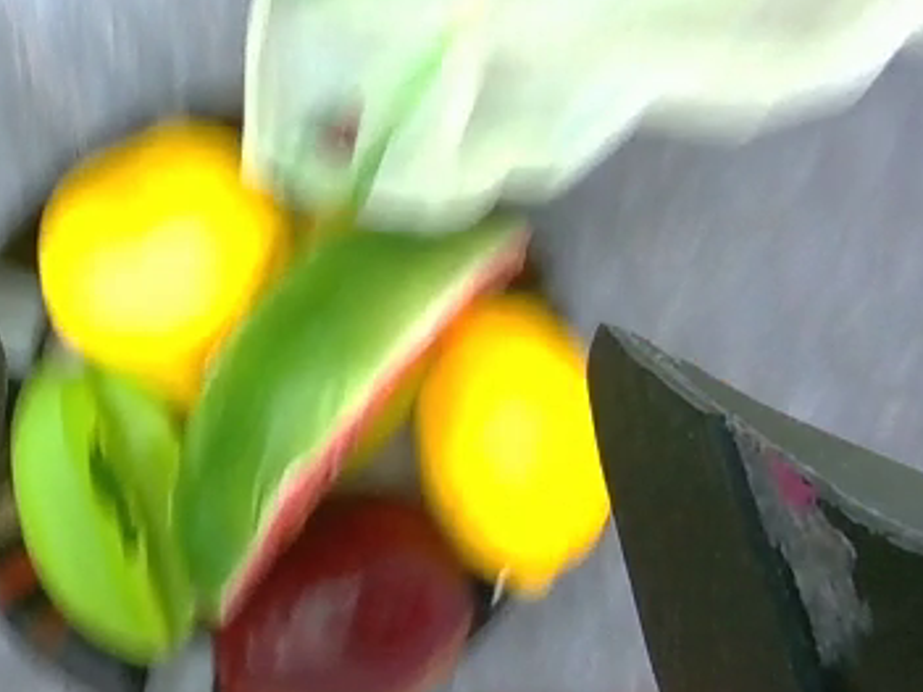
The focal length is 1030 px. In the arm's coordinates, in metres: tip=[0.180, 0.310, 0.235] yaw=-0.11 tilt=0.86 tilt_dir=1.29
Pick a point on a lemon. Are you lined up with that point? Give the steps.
Lemon: at (161, 253)
Going straight down, the gripper lands at: (204, 273)
Offset right in the image ≈ -0.012 m
Offset up in the image ≈ 0.007 m
Image right, in the arm's axes = (cos(yaw), sin(yaw)) = (cos(-0.11), sin(-0.11)) = (0.994, -0.110)
Image up, in the arm's axes = (-sin(yaw), cos(yaw)) = (0.110, 0.994)
Move = offset right × image right + offset up × image up = -0.012 × (0.994, -0.110) + 0.007 × (0.110, 0.994) = (-0.011, 0.008) m
New position = tip + move = (0.180, 0.310) + (-0.011, 0.008) = (0.169, 0.318) m
Distance to move = √((-0.011)² + 0.008²) = 0.014 m
Lined up (within 0.02 m)? 0.014 < 0.02, so yes
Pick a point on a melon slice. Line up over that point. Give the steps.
Melon slice: at (316, 382)
Going straight down, the gripper lands at: (204, 273)
Offset right in the image ≈ 0.026 m
Offset up in the image ≈ -0.027 m
Image right, in the arm's axes = (cos(yaw), sin(yaw)) = (cos(-0.11), sin(-0.11)) = (0.994, -0.110)
Image up, in the arm's axes = (-sin(yaw), cos(yaw)) = (0.110, 0.994)
Move = offset right × image right + offset up × image up = 0.026 × (0.994, -0.110) + (-0.027) × (0.110, 0.994) = (0.023, -0.030) m
New position = tip + move = (0.180, 0.310) + (0.023, -0.030) = (0.203, 0.280) m
Distance to move = √(0.023² + (-0.030)²) = 0.038 m
Lined up before the move (within 0.02 m)? 0.038 ≥ 0.02, so no
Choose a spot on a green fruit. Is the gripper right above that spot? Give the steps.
Green fruit: at (93, 498)
Going straight down, the gripper lands at: (204, 273)
Offset right in the image ≈ -0.033 m
Offset up in the image ≈ -0.069 m
Image right, in the arm's axes = (cos(yaw), sin(yaw)) = (cos(-0.11), sin(-0.11)) = (0.994, -0.110)
Image up, in the arm's axes = (-sin(yaw), cos(yaw)) = (0.110, 0.994)
Move = offset right × image right + offset up × image up = -0.033 × (0.994, -0.110) + (-0.069) × (0.110, 0.994) = (-0.040, -0.065) m
New position = tip + move = (0.180, 0.310) + (-0.040, -0.065) = (0.140, 0.245) m
Distance to move = √((-0.040)² + (-0.065)²) = 0.076 m
Lined up (within 0.02 m)? 0.076 ≥ 0.02, so no
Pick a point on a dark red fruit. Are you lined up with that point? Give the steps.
Dark red fruit: at (358, 606)
Going straight down, the gripper lands at: (204, 273)
Offset right in the image ≈ 0.046 m
Offset up in the image ≈ -0.103 m
Image right, in the arm's axes = (cos(yaw), sin(yaw)) = (cos(-0.11), sin(-0.11)) = (0.994, -0.110)
Image up, in the arm's axes = (-sin(yaw), cos(yaw)) = (0.110, 0.994)
Move = offset right × image right + offset up × image up = 0.046 × (0.994, -0.110) + (-0.103) × (0.110, 0.994) = (0.034, -0.107) m
New position = tip + move = (0.180, 0.310) + (0.034, -0.107) = (0.214, 0.203) m
Distance to move = √(0.034² + (-0.107)²) = 0.112 m
Lined up (within 0.02 m)? 0.112 ≥ 0.02, so no
